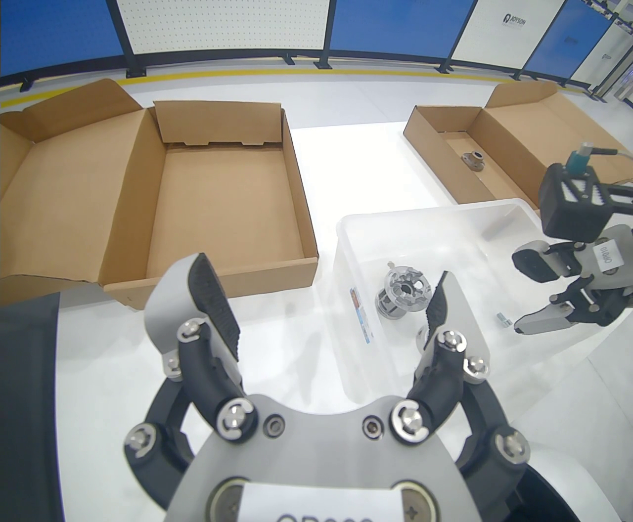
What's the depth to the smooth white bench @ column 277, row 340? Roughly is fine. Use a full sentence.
Along the camera's viewing axis, the smooth white bench @ column 277, row 340 is 28 centimeters out.
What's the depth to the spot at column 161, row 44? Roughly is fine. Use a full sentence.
Along the camera's viewing axis, the spot at column 161, row 44 is 122 centimeters out.
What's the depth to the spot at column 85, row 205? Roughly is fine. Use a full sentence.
Along the camera's viewing axis, the spot at column 85, row 205 is 27 centimeters out.
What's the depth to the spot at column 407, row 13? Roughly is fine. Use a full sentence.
Along the camera's viewing axis, the spot at column 407, row 13 is 151 centimeters out.
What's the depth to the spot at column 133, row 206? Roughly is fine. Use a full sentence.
Along the camera's viewing axis, the spot at column 133, row 206 is 30 centimeters out.
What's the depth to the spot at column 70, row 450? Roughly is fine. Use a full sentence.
Along the camera's viewing axis, the spot at column 70, row 450 is 21 centimeters out.
